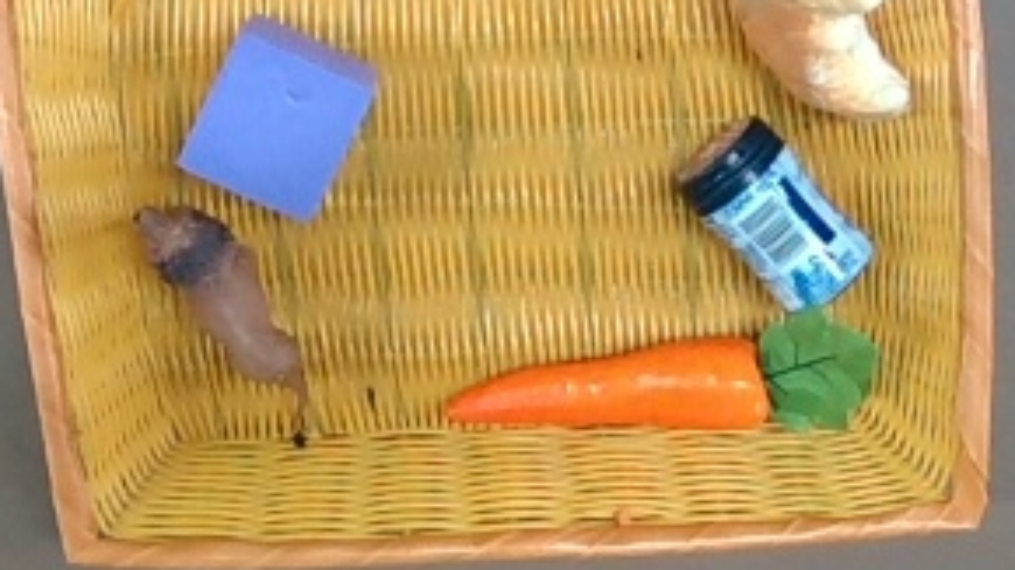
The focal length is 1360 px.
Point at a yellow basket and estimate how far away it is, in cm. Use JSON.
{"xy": [533, 1], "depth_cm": 59.4}
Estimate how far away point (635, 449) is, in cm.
60.3
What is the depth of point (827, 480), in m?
0.587
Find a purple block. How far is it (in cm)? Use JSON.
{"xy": [285, 106], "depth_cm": 54.1}
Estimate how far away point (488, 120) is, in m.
0.604
